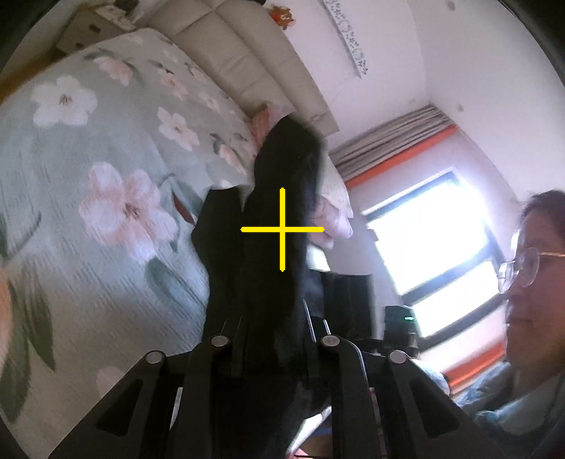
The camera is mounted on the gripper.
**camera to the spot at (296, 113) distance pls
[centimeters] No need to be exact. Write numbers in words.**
one hundred sixty-seven centimetres

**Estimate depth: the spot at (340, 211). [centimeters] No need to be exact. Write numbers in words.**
one hundred twenty-seven centimetres

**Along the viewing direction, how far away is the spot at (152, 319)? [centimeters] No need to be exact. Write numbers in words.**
twenty-seven centimetres

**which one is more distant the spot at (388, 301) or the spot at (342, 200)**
the spot at (388, 301)

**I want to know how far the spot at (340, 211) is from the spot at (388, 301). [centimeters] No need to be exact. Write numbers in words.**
one hundred nine centimetres

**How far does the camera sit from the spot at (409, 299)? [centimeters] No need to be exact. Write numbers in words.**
one hundred sixty-eight centimetres

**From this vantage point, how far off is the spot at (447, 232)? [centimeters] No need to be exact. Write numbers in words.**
one hundred sixty-eight centimetres

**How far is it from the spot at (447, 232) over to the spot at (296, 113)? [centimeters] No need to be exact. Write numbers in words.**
one hundred eighty-two centimetres

